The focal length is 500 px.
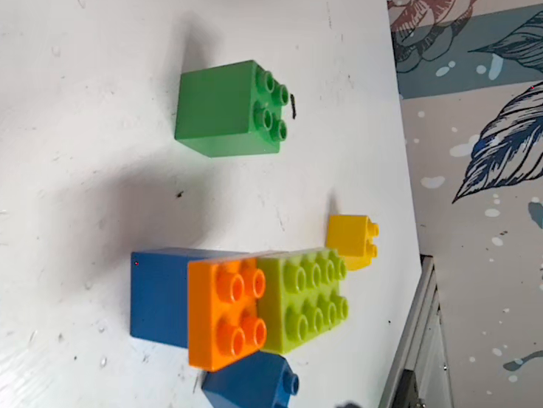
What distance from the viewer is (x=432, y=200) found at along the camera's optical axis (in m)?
0.779

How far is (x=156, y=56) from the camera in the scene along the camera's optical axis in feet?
0.700

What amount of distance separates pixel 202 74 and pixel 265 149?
44mm

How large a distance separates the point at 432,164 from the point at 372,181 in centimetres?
25.5

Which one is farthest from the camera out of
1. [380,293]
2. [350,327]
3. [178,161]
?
[380,293]

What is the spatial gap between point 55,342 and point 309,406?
243mm

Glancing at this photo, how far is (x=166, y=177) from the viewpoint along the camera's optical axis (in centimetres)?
22.1

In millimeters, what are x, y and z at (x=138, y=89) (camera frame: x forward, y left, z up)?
(202, 57, 46)

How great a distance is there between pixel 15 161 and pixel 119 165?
0.168 ft

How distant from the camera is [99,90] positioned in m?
0.180

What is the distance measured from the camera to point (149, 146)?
0.687 feet

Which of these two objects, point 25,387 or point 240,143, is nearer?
point 25,387

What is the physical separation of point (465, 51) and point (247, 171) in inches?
19.57

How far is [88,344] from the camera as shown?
0.177 metres

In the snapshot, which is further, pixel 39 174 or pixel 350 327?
pixel 350 327

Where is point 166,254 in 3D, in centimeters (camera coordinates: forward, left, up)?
(19.3, 4.2, -1.8)

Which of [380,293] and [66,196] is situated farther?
[380,293]

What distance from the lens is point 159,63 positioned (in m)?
0.216

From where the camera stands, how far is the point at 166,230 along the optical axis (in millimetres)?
221

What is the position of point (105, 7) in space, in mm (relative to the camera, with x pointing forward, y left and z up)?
(183, 66, 73)

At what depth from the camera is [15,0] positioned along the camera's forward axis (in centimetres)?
14.3

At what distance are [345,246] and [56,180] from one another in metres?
0.274

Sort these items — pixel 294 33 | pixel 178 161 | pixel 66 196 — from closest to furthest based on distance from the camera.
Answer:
1. pixel 66 196
2. pixel 178 161
3. pixel 294 33
